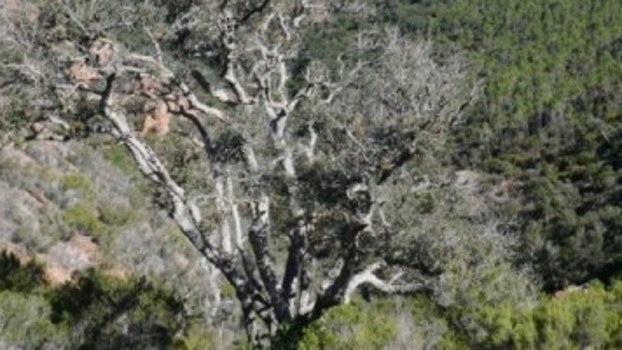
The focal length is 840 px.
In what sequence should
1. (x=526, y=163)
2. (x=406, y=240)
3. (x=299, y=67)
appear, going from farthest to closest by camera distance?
(x=526, y=163) → (x=299, y=67) → (x=406, y=240)

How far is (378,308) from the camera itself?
29.3 feet

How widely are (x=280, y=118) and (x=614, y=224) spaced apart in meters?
33.7

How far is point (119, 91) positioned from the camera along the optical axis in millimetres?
12075

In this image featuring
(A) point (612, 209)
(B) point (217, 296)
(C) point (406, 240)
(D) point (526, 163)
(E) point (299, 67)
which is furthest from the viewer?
(D) point (526, 163)

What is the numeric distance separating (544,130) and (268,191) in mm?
47422

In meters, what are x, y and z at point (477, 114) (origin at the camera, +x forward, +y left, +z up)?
(57.97, -11.65, 4.20)

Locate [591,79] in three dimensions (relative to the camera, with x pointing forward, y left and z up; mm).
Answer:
(60340, -20482, 6952)

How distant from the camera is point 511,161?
53.2 meters

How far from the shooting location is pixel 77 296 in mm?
12112

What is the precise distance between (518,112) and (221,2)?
4762 centimetres

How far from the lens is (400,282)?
37.2 ft

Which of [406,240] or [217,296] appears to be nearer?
[406,240]

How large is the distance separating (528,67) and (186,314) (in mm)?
54742

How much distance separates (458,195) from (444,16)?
62.3m

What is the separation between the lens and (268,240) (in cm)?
1142

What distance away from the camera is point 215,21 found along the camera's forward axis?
11283 millimetres

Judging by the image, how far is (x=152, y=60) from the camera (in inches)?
438

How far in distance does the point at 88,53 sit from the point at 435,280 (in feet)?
17.6

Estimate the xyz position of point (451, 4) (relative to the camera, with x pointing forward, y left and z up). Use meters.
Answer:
(74.61, -12.60, 15.19)

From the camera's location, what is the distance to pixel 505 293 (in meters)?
8.74

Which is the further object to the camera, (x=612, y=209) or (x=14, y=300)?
(x=612, y=209)
